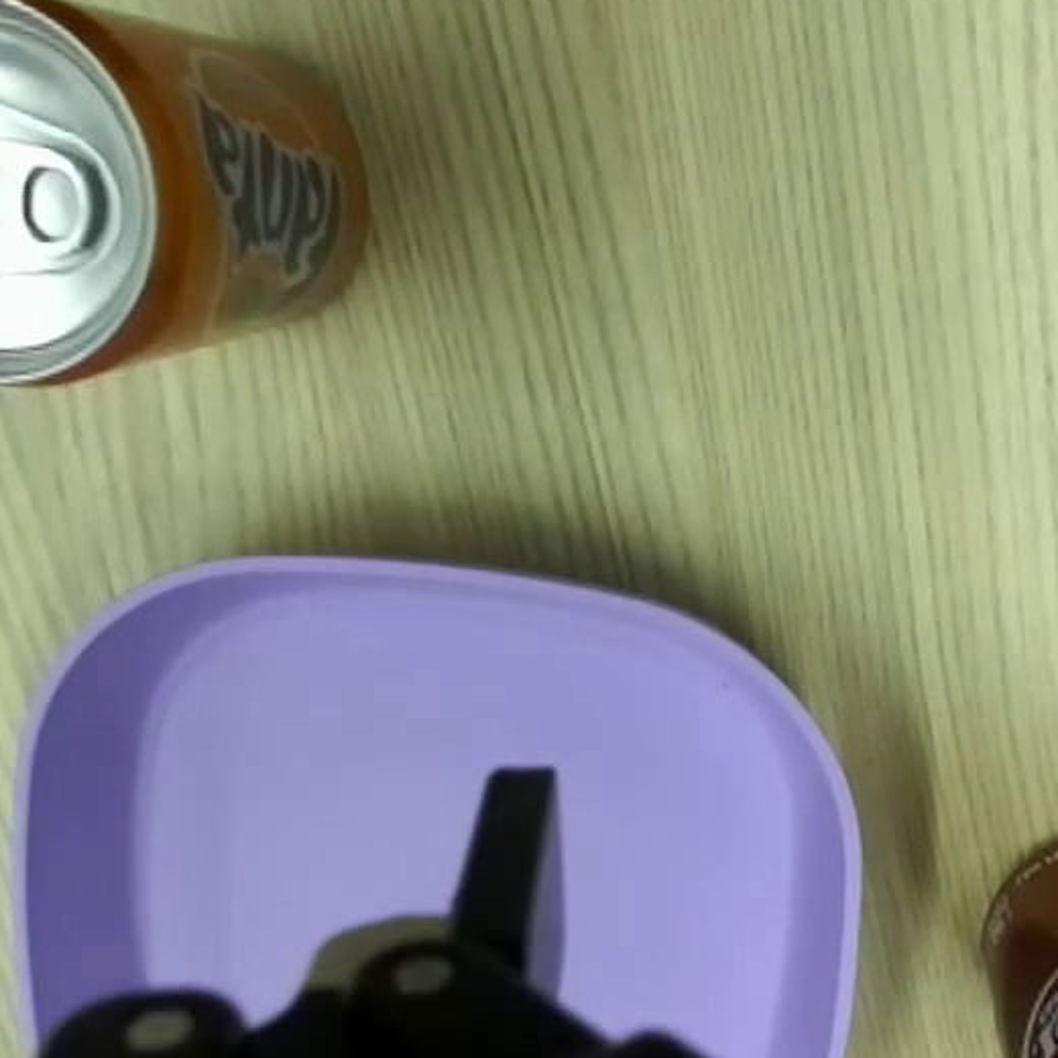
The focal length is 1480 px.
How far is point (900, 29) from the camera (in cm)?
29.0
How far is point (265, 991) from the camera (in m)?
0.362
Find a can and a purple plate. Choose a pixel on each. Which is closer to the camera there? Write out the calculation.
Can: pixel (74, 167), depth ≈ 20.9 cm
Purple plate: pixel (291, 702), depth ≈ 33.9 cm
Compare the depths: 20.9 < 33.9
Closer: can
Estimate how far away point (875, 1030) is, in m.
0.354
